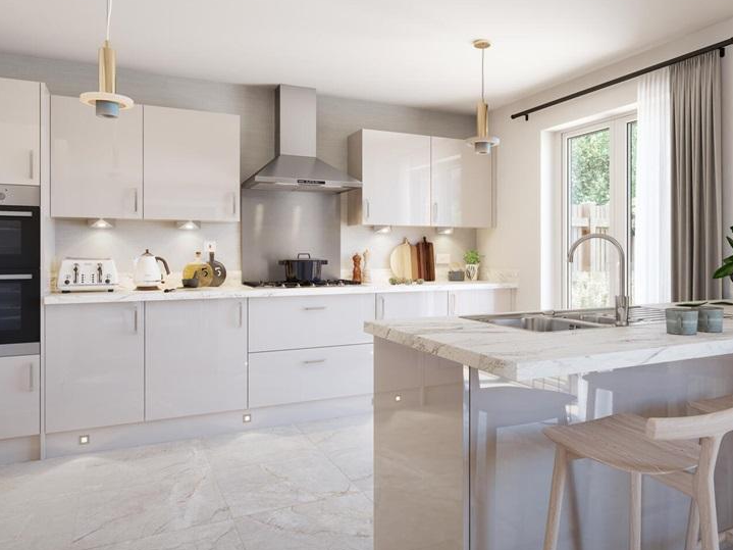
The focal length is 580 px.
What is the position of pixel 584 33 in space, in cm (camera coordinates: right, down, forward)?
(126, -140, 322)

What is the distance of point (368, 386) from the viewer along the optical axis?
14.0ft

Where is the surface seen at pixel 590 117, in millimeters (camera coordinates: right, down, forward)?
(1593, -1115, 3951)

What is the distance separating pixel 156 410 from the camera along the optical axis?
3702mm

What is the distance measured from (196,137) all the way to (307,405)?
6.53 feet

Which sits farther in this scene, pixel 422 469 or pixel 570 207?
pixel 570 207

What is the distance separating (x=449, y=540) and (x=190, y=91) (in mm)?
3709

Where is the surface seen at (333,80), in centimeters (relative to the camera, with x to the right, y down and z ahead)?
(-23, -143, 425)

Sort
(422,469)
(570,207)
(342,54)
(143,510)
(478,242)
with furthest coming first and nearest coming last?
(478,242), (570,207), (342,54), (143,510), (422,469)

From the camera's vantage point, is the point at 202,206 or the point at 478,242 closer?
the point at 202,206

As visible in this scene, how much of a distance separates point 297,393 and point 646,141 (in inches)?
110

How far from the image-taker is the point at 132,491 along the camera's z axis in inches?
119

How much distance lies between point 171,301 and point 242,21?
1704 millimetres

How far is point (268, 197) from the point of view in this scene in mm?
4568

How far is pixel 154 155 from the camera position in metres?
3.91

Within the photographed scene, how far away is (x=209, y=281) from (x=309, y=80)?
162cm

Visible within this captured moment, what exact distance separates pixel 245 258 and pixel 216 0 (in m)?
1.98

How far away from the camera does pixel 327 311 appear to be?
4.10 meters

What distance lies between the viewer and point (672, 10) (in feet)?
9.47

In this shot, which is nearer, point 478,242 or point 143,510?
point 143,510

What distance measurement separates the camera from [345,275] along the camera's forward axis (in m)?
4.83

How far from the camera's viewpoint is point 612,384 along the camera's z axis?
1.75 m

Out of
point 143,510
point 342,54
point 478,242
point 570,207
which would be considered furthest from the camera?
point 478,242
